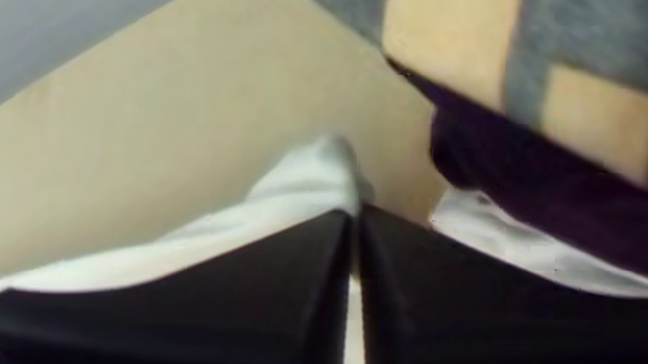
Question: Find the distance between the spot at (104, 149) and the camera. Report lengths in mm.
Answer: ~300 millimetres.

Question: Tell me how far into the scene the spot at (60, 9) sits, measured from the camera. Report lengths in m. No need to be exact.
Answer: ~0.46 metres.

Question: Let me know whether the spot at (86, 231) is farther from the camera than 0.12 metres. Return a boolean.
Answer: True

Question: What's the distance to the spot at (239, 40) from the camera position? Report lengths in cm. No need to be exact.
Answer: ~27 centimetres.

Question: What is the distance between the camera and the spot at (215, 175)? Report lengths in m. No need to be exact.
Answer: ~0.26 metres.

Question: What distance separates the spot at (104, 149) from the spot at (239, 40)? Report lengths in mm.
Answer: ~109 millimetres.

